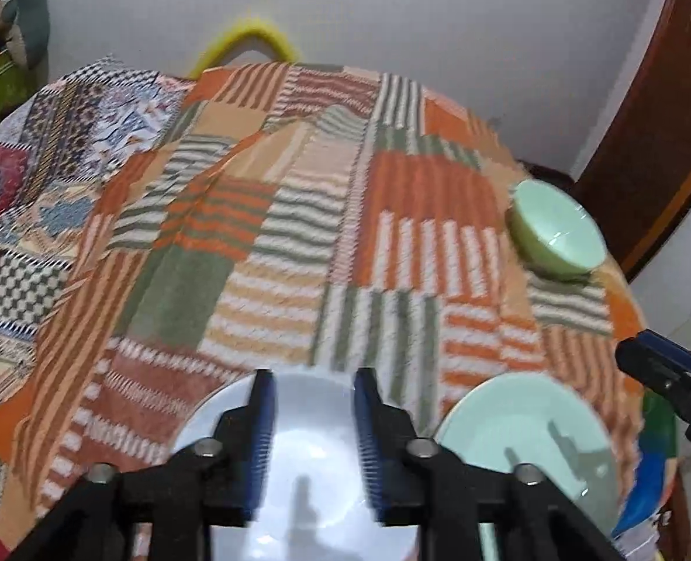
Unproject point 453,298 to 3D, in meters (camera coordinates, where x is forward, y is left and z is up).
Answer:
(0.306, -0.095, -0.016)

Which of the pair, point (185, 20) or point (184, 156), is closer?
point (184, 156)

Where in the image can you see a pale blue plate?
(317, 542)

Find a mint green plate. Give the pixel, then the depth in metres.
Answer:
(533,449), 0.234 metres

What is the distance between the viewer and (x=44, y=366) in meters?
0.245

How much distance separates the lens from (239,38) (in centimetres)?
113.3

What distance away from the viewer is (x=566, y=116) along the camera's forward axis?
5.523ft

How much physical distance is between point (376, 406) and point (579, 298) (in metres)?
0.374

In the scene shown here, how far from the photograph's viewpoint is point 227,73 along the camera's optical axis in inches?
26.03

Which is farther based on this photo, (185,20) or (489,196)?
(185,20)

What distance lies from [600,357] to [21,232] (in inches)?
30.91

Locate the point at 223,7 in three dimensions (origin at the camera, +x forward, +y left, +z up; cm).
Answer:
(101.8, 43.7, 104.9)

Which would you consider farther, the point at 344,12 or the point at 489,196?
the point at 344,12

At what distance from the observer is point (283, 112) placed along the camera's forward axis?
0.612 metres

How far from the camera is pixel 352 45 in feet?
4.166

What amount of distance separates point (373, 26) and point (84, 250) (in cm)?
137.0

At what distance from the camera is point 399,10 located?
1163 millimetres

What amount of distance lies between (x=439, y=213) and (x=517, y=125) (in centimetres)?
176.3

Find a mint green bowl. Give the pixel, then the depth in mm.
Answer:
[559, 229], 420 mm

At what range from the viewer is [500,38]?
4.230 feet
